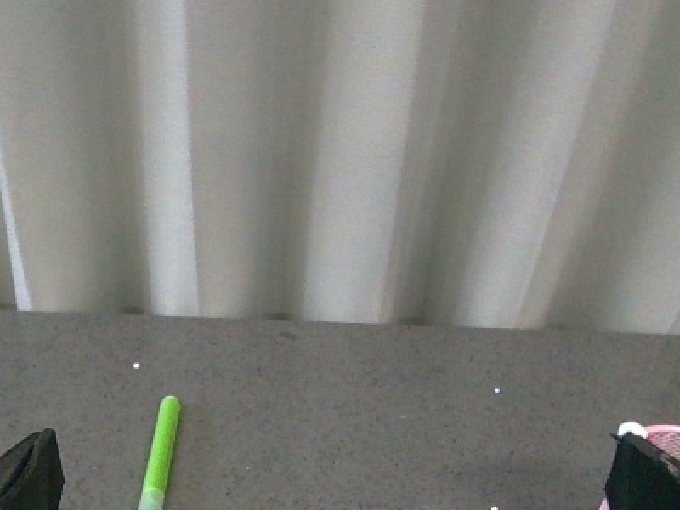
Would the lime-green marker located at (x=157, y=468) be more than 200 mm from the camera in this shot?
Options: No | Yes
Yes
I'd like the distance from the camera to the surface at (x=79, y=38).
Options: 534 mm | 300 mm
534 mm
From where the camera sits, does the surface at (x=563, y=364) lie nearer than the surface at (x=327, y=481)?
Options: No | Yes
No
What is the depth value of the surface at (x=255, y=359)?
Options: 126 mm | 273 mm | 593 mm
593 mm
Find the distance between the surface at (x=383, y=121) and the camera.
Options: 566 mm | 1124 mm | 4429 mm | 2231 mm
566 mm
